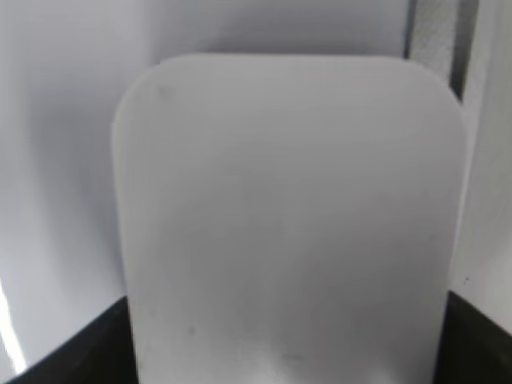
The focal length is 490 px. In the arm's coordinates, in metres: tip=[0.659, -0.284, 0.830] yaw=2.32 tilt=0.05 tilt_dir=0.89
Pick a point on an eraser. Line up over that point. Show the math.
Eraser: pixel (289, 262)
Spot straight below the gripper: (286, 327)
Error right in the picture ≈ 0.000 m
Error up in the picture ≈ 0.028 m
Picture right, in the arm's axes = (cos(yaw), sin(yaw)) = (cos(2.32), sin(2.32)) = (-0.681, 0.732)
Picture up, in the arm's axes = (-sin(yaw), cos(yaw)) = (-0.732, -0.681)
Move = error right × picture right + error up × picture up = 0.000 × (-0.681, 0.732) + 0.028 × (-0.732, -0.681) = (-0.020, -0.019) m
Goal = tip + move = (0.659, -0.284) + (-0.020, -0.019) = (0.639, -0.303) m
Length of the move = √((-0.020)² + (-0.019)²) = 0.028 m
Lined up before moving (within 0.02 m)? 0.028 ≥ 0.02, so no
